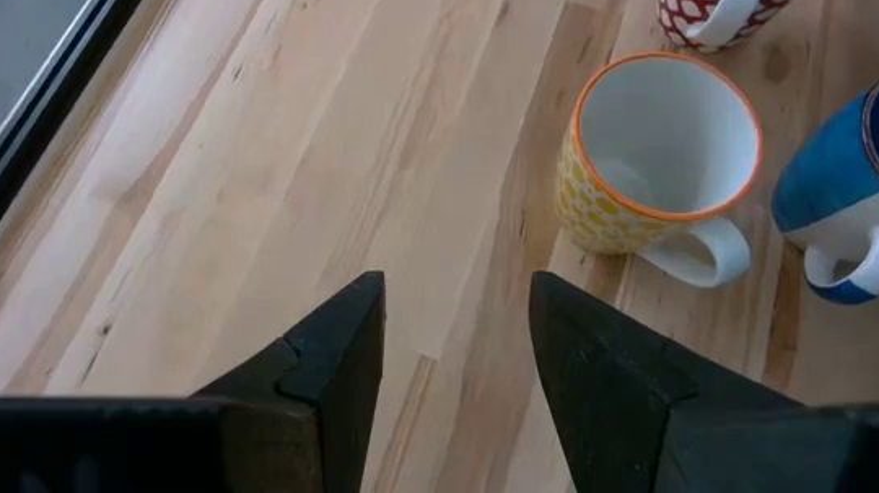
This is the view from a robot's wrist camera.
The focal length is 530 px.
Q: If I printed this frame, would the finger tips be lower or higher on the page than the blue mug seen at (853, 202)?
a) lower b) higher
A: a)
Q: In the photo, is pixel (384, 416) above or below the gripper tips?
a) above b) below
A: b)
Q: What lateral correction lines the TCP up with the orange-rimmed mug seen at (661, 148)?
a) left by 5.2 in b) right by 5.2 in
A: b)
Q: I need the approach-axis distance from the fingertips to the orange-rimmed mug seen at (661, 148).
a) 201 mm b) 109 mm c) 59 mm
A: a)
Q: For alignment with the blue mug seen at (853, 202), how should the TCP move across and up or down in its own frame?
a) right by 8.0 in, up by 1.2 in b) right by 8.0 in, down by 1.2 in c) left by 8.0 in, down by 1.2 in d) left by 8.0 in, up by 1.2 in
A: b)
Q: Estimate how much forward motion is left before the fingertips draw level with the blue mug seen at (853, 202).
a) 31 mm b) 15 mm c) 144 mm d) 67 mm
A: c)
